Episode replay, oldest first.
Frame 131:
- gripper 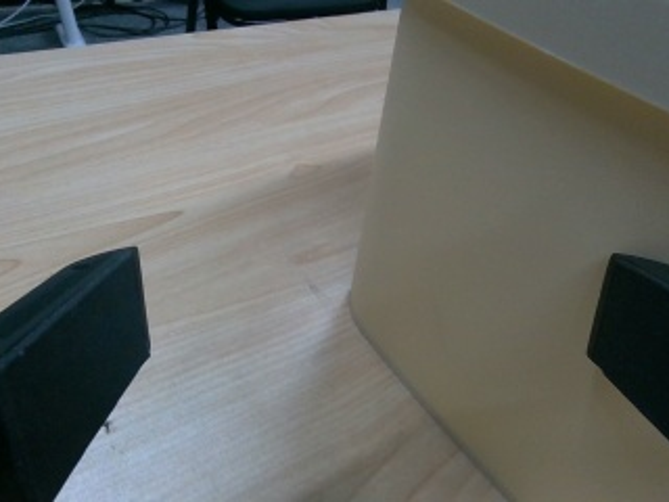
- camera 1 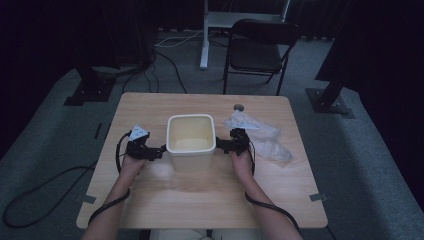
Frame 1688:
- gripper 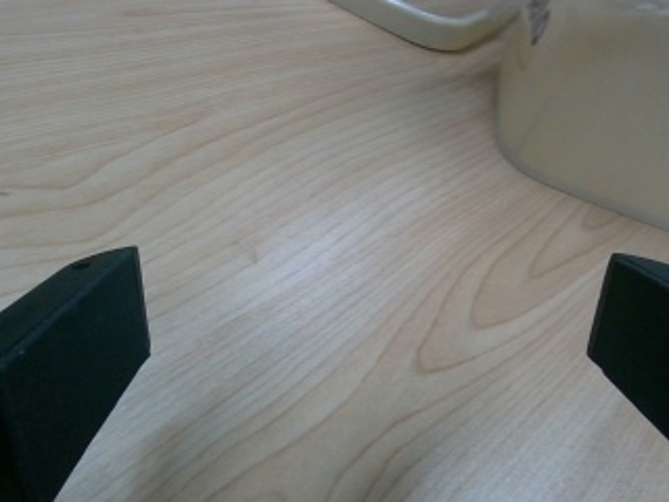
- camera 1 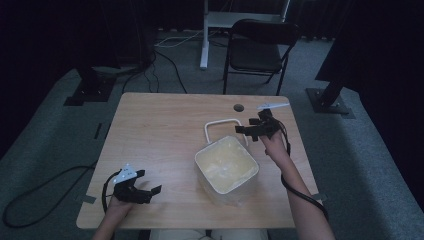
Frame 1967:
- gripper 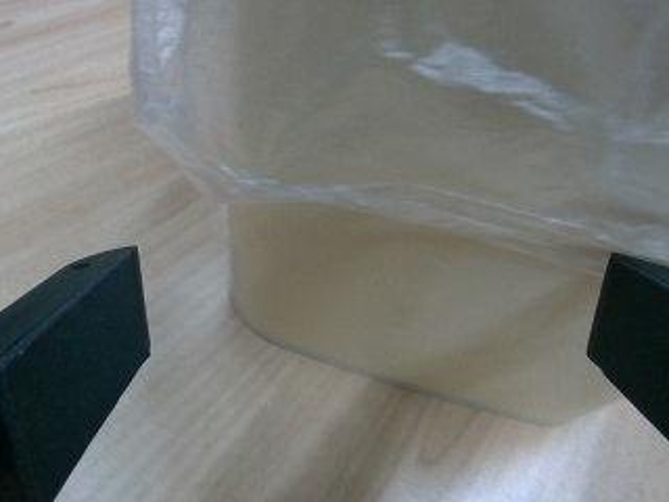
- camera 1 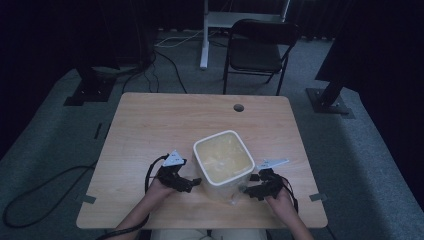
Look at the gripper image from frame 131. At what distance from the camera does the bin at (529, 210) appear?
10.2 cm
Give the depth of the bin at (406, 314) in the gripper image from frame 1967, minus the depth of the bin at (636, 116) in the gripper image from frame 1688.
-6.0 cm
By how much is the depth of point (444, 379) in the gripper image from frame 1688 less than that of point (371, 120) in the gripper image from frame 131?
17.1 cm
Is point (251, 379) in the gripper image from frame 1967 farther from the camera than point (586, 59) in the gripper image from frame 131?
Yes
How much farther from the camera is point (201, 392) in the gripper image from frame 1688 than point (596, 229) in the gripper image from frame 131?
2.5 cm
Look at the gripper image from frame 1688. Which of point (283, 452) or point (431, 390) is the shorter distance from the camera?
Point (283, 452)
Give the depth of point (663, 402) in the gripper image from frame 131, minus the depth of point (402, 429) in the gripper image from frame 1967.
-7.1 cm
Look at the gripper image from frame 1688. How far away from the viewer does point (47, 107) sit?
17.2 cm
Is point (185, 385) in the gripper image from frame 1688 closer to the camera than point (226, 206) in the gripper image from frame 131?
Yes
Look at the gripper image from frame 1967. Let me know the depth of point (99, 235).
16.6 cm
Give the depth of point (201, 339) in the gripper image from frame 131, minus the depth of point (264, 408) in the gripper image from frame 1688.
5.9 cm
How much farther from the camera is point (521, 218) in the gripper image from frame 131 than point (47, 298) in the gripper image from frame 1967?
3.8 cm
